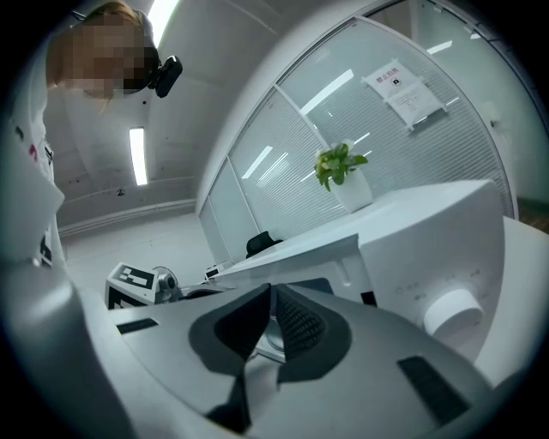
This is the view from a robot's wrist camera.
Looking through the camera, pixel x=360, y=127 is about 0.663 meters away.
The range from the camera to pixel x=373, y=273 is 0.066 meters.
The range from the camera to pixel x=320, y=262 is 0.119 meters.
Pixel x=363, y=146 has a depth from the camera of 0.689 meters.
